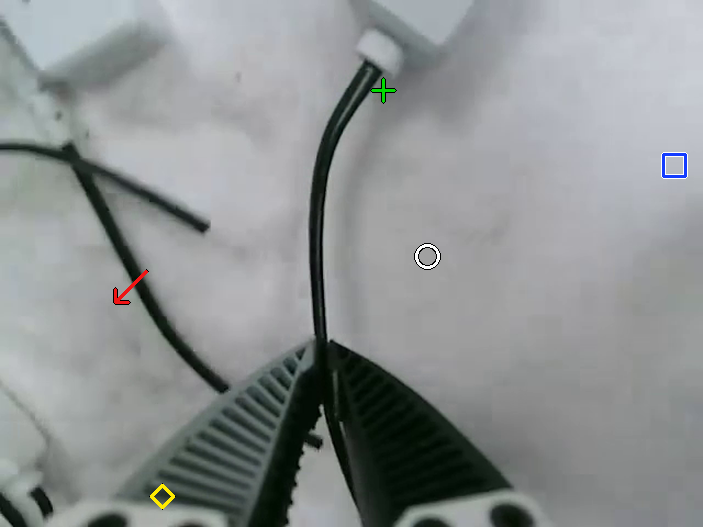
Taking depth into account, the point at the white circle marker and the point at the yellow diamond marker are 4 inches apart.
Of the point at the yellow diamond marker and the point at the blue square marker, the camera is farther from the point at the blue square marker.
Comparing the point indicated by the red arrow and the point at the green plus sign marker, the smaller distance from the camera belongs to the point at the green plus sign marker.
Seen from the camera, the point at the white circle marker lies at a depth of 6 inches.
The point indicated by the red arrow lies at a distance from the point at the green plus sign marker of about 4 inches.
